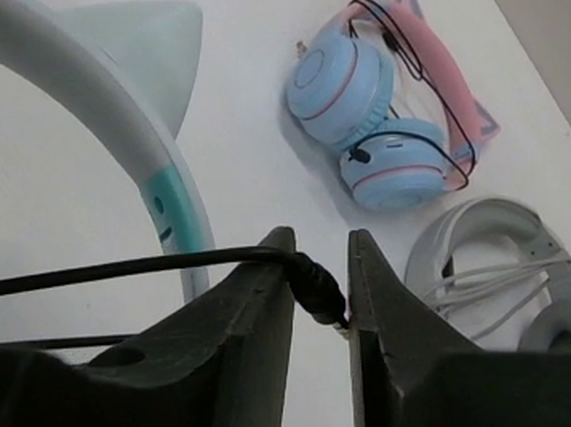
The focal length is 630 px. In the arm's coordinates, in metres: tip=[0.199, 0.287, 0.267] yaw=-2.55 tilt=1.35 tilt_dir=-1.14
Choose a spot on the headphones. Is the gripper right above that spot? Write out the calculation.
Headphones: at (397, 165)
Going straight down, the gripper lands at: (64, 354)
Offset right in the image ≈ 0.183 m
Offset up in the image ≈ 0.138 m
Image right, in the arm's axes = (cos(yaw), sin(yaw)) = (cos(-2.55), sin(-2.55)) = (-0.830, -0.558)
Image up, in the arm's axes = (-sin(yaw), cos(yaw)) = (0.558, -0.830)
Move = offset right × image right + offset up × image up = 0.183 × (-0.830, -0.558) + 0.138 × (0.558, -0.830) = (-0.075, -0.217) m
Target = tip + move = (0.199, 0.287) + (-0.075, -0.217) = (0.124, 0.070) m
Length of the move = √((-0.075)² + (-0.217)²) = 0.230 m
Lined up (within 0.02 m)? 0.230 ≥ 0.02, so no
